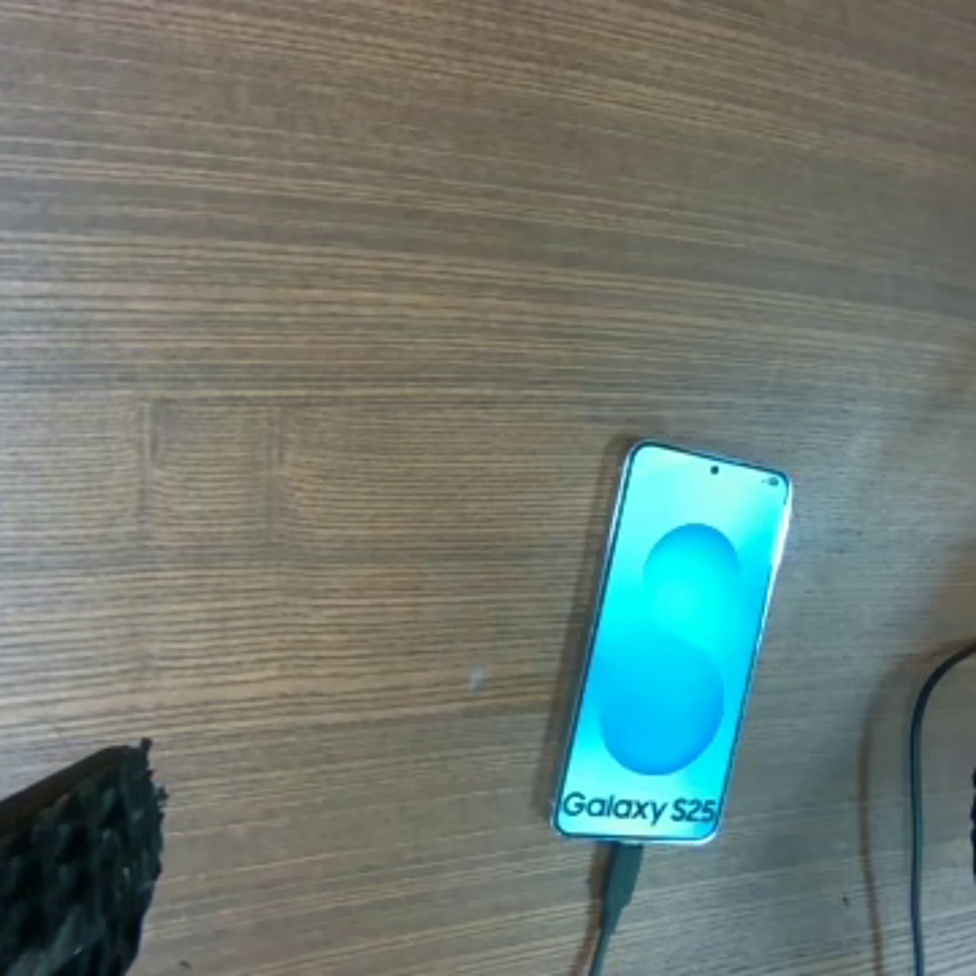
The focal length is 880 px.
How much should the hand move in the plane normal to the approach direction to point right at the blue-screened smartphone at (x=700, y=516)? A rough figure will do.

It's 4 centimeters to the right and 8 centimeters down.

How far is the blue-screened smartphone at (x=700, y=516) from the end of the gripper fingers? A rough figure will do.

My estimate: 23 centimeters.

